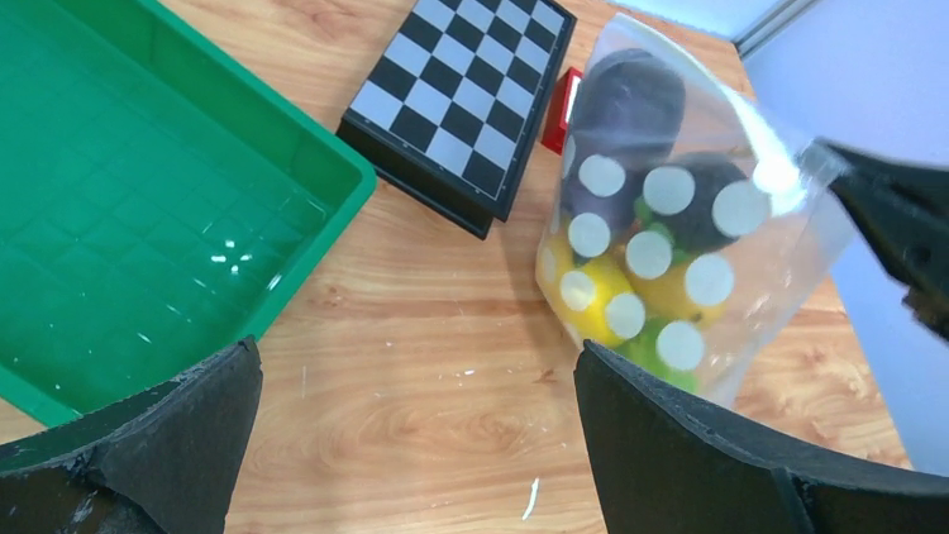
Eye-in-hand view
Suppose you stand behind the camera facing the same way. Which shoulder, right or left, is the bag at [697, 233] closer to?

right

Scanning this image right to left, as in Arabic, would you reach the green tray at [119, 200] after or before the centre?

after

